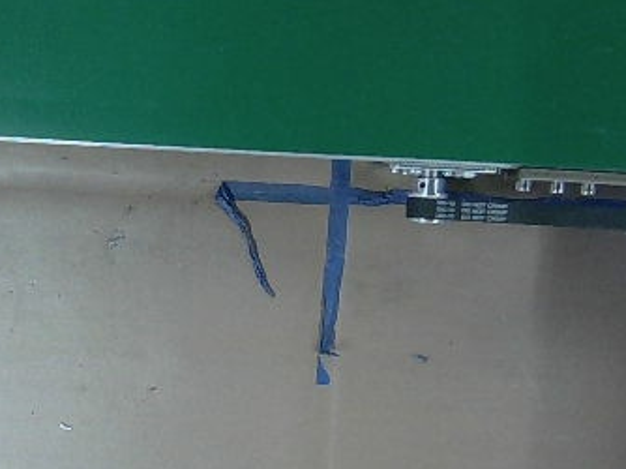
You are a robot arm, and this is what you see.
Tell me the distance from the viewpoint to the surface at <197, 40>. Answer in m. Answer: About 0.391 m.
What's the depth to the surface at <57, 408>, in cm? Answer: Approximately 46.4 cm.
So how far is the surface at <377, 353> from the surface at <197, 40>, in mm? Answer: Close to 192 mm.
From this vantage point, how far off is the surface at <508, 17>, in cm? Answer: It's roughly 40.0 cm from the lens.
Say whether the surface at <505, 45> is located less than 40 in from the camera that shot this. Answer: yes
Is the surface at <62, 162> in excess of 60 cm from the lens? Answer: no
